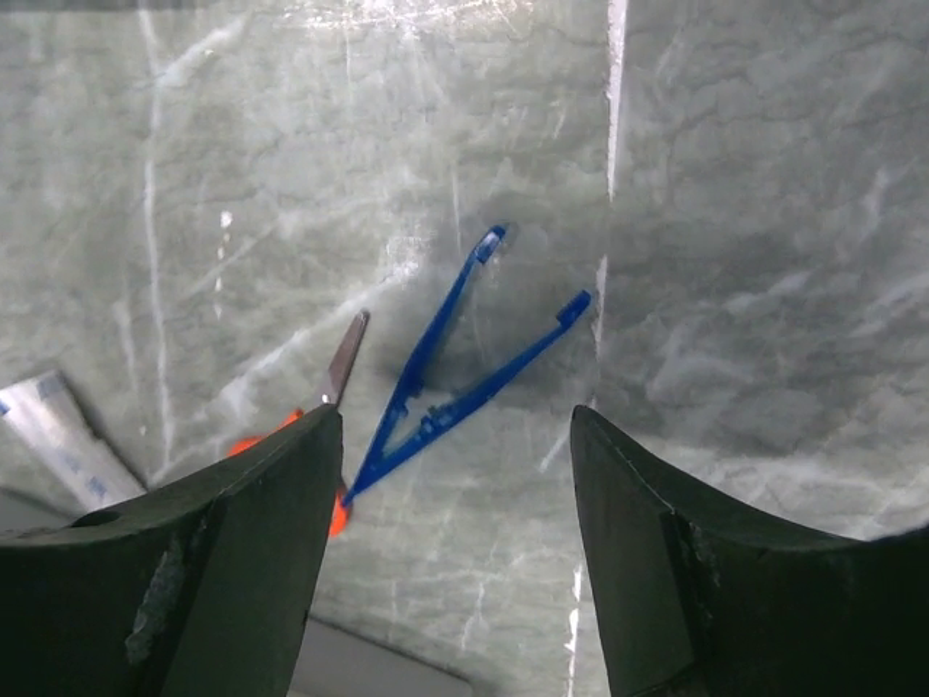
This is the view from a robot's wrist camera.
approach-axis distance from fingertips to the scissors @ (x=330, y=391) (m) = 0.02
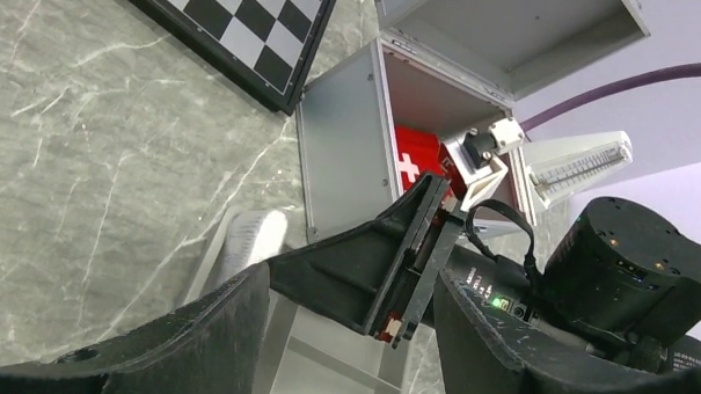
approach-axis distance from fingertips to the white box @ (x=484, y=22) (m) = 0.35
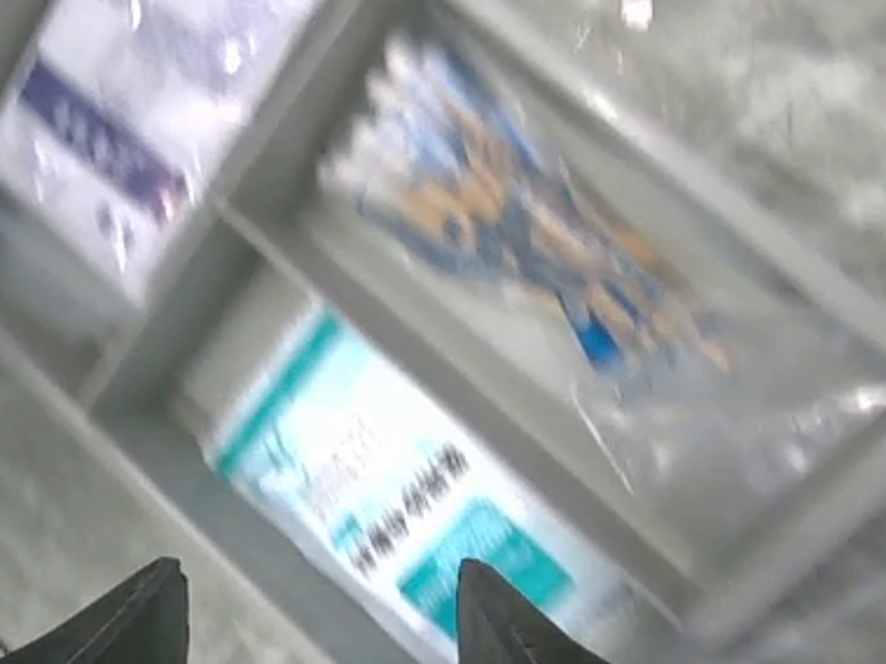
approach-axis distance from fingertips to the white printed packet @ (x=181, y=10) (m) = 0.14
